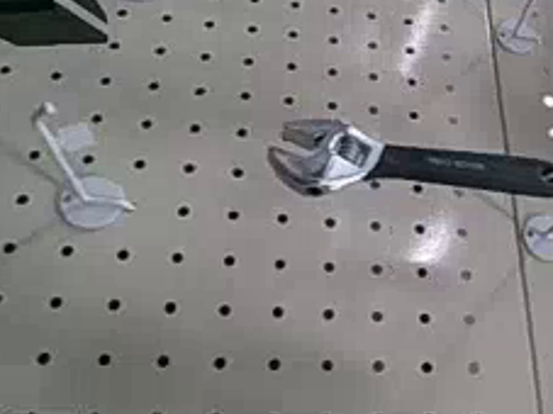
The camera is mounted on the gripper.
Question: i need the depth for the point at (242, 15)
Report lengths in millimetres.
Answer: 391 millimetres

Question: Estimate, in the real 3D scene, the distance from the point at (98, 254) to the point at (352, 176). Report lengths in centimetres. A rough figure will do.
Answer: 15 centimetres

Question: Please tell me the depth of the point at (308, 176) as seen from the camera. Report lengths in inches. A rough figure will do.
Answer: 9 inches

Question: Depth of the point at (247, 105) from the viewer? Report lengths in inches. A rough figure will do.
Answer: 14 inches

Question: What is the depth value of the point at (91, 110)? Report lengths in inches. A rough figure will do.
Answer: 14 inches

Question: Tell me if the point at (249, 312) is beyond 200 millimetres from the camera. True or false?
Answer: true

